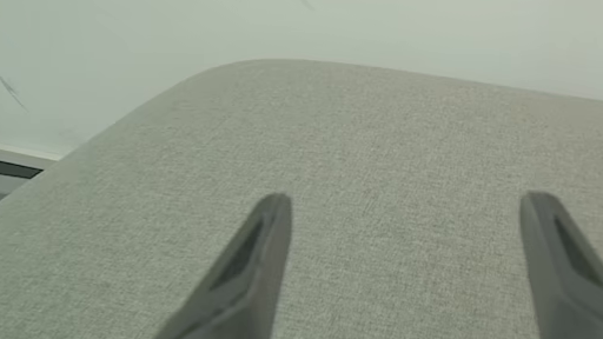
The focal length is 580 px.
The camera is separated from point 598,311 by 0.073 m.
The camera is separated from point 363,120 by 0.399 m.
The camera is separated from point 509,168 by 0.326 m.
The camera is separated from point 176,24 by 0.756 m.
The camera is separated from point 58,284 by 0.287 m.
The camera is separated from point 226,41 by 0.738 m.
